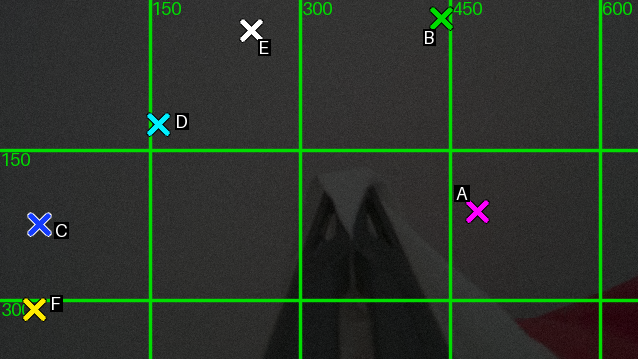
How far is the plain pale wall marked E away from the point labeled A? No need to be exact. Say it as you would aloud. thirty centimetres
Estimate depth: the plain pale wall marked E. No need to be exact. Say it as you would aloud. thirty-two centimetres
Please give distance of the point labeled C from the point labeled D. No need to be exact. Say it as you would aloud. sixteen centimetres
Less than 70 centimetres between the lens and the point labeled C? yep
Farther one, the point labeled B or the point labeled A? the point labeled A
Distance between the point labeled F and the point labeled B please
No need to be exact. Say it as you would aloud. fifty-two centimetres
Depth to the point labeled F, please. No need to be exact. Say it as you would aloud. forty-two centimetres
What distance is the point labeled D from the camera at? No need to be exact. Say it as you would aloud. thirty-five centimetres
